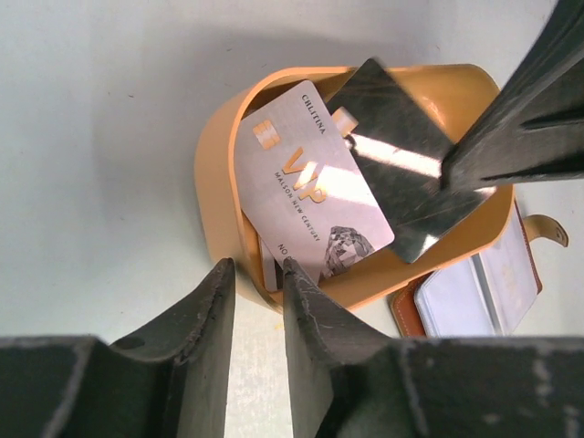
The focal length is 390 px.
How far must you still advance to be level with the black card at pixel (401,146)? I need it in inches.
Around 2.0in forward.

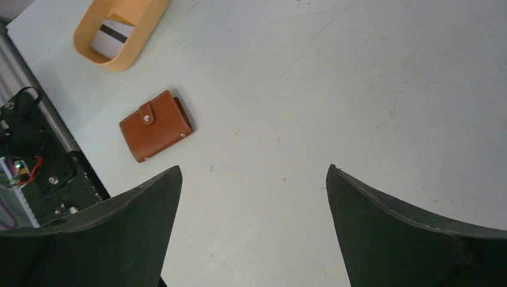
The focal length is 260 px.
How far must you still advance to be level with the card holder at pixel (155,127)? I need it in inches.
Around 7.9in forward.

